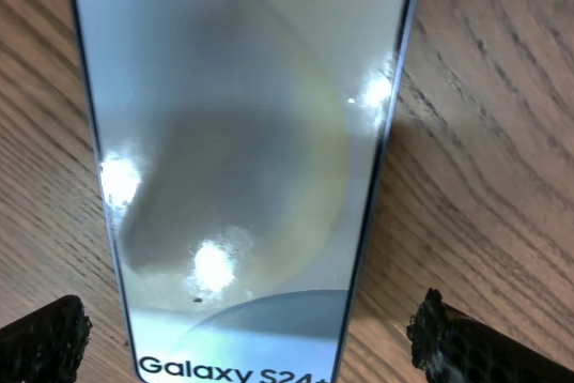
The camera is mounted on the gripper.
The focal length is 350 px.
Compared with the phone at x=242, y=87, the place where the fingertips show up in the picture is lower.
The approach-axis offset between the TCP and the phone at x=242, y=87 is 1.4 centimetres.
